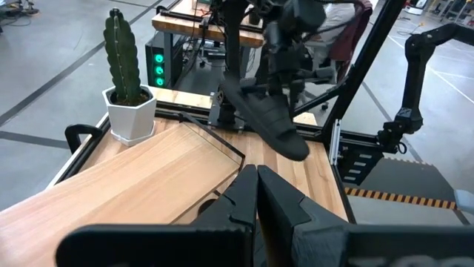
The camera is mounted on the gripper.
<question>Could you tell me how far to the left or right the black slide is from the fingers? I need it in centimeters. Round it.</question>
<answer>Right by 4 centimeters</answer>
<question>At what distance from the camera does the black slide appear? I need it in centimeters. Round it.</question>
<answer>49 centimeters</answer>
